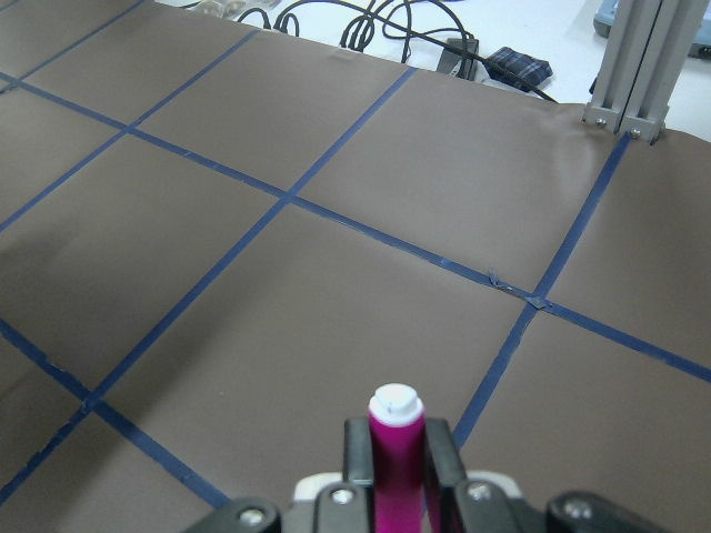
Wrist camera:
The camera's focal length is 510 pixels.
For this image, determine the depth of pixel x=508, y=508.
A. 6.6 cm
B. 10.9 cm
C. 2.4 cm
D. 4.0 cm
B. 10.9 cm

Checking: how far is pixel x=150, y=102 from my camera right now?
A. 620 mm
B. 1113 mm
A. 620 mm

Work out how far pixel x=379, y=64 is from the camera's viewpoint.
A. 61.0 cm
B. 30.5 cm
A. 61.0 cm

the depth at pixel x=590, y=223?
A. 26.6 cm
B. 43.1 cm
B. 43.1 cm

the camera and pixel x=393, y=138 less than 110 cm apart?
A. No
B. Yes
B. Yes

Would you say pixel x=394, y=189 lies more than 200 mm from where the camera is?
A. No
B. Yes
B. Yes

